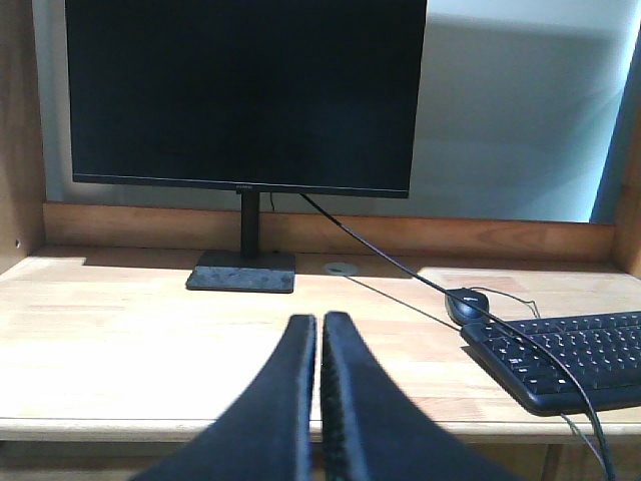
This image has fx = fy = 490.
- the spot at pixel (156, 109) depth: 75.5 cm
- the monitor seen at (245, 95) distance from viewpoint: 76.3 cm
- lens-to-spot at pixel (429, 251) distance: 100.5 cm
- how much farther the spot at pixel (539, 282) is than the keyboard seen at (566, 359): 32.2 cm
